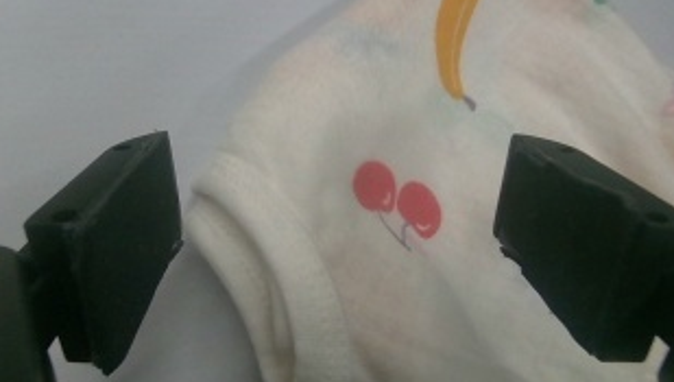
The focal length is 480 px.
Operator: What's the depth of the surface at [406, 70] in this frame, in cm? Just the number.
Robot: 13
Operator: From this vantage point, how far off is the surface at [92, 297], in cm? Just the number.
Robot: 7
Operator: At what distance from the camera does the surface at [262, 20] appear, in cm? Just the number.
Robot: 15
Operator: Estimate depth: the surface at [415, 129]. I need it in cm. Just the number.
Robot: 13
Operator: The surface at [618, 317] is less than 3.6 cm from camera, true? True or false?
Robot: false
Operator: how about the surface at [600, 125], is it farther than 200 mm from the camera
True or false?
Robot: false
